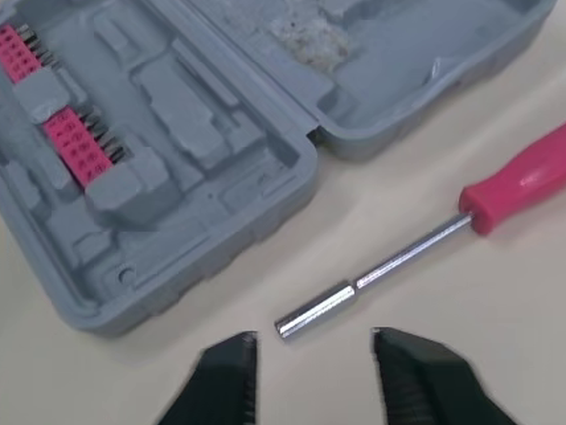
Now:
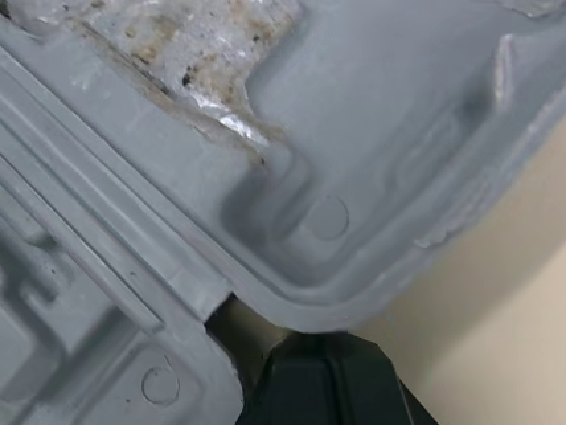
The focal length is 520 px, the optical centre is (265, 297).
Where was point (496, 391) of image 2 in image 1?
[221, 323]
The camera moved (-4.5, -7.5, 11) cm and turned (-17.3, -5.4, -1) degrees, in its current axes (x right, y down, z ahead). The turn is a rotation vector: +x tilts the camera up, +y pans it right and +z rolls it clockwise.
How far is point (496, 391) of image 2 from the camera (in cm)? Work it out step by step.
Same point in image 1: (221, 323)
Lens distortion: small
Corrected for the turn = (221, 323) rotated by (17.3, 5.4, 1) degrees = (271, 163)
Parallax in y = 163 − 391 = -228 px
Pixels from centre = 163 − 297 = -134 px
Depth = (focal length × move down − pixels from centre × move ahead) ÷ parallax = (520 × (-7.5) − (-134) × 11) ÷ (-228) = (-3900 − (-1474)) ÷ (-228) = -2426 ÷ (-228) = 10.6 cm
